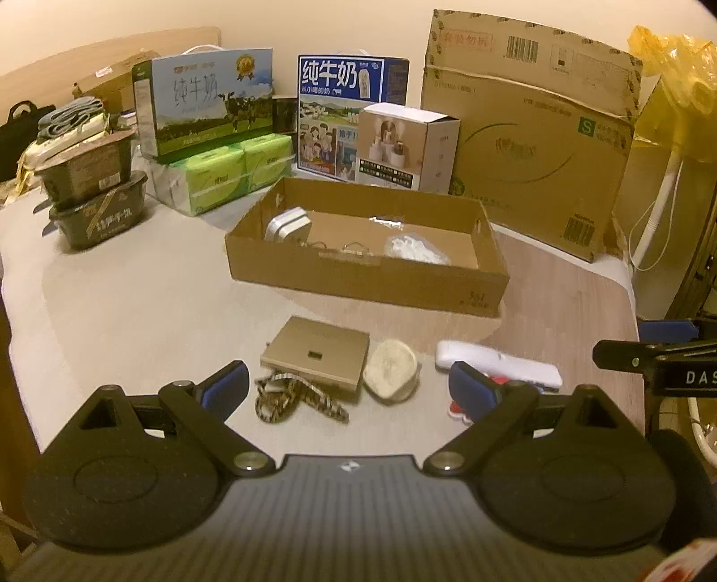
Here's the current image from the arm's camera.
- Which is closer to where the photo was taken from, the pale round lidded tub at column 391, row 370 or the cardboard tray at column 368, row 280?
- The pale round lidded tub is nearer the lens.
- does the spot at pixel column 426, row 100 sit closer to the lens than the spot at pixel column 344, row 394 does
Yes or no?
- no
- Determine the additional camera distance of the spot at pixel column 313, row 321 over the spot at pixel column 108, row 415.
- Around 27.0 cm deeper.
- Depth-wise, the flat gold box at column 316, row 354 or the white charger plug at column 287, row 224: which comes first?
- The flat gold box is closer.
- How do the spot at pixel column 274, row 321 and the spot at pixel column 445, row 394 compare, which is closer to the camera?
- The spot at pixel column 445, row 394 is the nearer one.
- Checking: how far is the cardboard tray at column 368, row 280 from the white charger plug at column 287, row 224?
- I'd say 12.8 cm.
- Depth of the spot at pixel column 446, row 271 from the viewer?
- 35.0 cm.
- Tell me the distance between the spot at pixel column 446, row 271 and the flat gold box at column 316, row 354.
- About 16.3 cm, straight-line.
